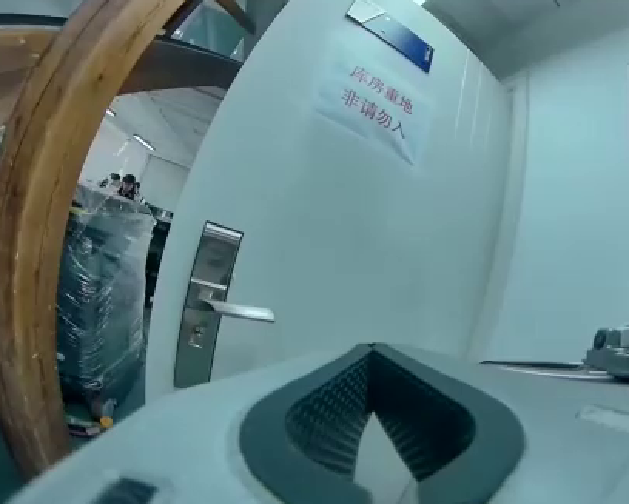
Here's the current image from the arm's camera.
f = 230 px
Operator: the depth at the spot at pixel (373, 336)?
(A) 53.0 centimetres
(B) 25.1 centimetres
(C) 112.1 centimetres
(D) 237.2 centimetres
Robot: A
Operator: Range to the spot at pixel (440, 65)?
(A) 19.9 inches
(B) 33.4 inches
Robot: A
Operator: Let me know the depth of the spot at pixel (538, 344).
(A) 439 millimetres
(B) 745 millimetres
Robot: A
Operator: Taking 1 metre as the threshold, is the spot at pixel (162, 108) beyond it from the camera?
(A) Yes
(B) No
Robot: A
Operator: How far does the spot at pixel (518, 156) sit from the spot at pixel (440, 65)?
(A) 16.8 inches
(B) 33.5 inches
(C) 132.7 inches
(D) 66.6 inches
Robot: A
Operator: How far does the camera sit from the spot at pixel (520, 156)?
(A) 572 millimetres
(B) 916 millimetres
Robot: A
